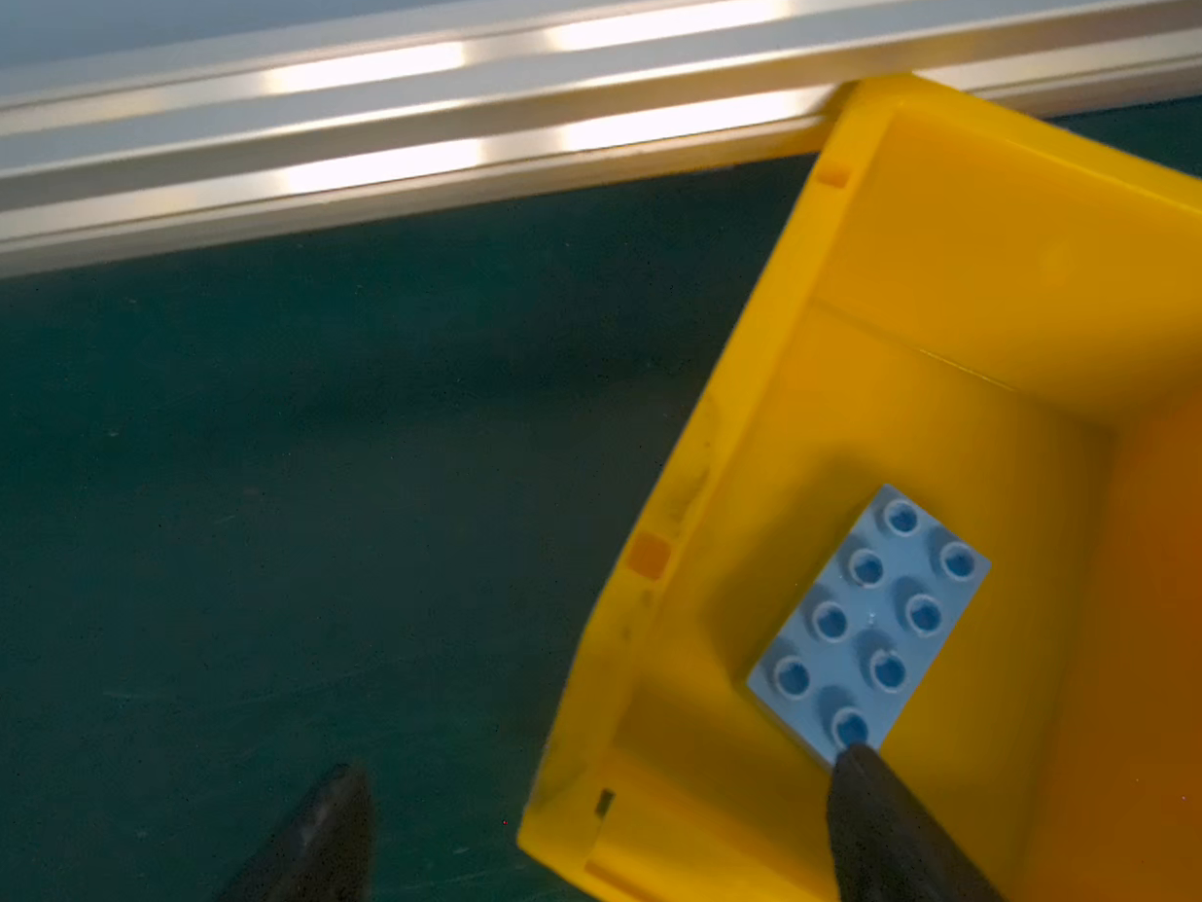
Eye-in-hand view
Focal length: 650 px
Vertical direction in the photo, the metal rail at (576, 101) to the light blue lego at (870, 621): down.
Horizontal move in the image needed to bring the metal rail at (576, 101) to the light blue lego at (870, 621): right.
